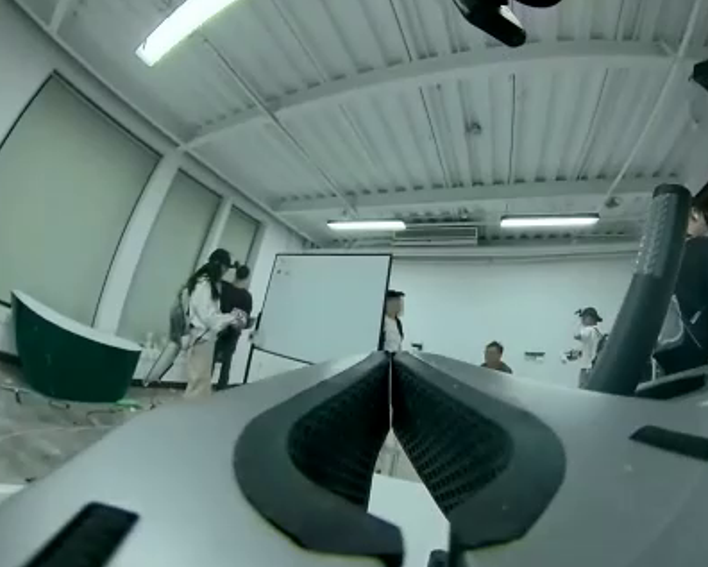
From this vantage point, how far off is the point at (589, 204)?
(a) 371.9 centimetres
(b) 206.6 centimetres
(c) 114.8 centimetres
(a)
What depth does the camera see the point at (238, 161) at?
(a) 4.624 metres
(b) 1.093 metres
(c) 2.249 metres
(a)
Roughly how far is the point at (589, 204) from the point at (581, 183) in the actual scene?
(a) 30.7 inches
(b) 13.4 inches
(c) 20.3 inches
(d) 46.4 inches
(c)
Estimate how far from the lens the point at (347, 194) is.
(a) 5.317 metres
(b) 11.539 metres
(a)
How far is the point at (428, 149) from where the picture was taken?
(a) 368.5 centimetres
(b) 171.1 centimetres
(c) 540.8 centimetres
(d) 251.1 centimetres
(a)
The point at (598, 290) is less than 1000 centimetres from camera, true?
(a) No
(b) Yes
(b)
